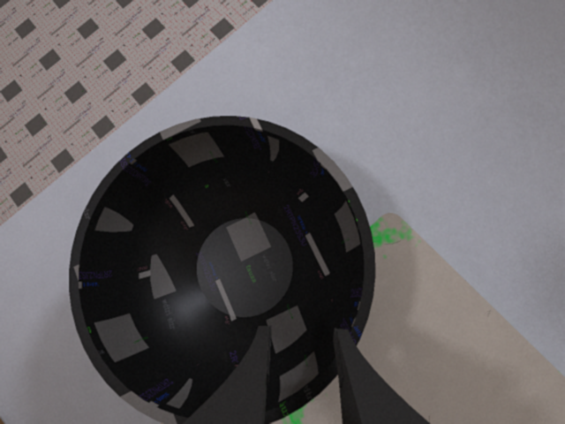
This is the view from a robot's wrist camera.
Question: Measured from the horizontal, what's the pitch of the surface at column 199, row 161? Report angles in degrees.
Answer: 66°

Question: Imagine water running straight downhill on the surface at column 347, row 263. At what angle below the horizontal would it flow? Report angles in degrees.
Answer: 66°

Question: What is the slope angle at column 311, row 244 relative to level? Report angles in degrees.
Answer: 41°

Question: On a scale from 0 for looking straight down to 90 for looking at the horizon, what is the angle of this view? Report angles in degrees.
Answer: 12°

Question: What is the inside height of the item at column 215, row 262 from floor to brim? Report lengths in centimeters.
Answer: 6 centimeters

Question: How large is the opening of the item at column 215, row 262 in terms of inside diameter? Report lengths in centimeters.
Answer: 13 centimeters

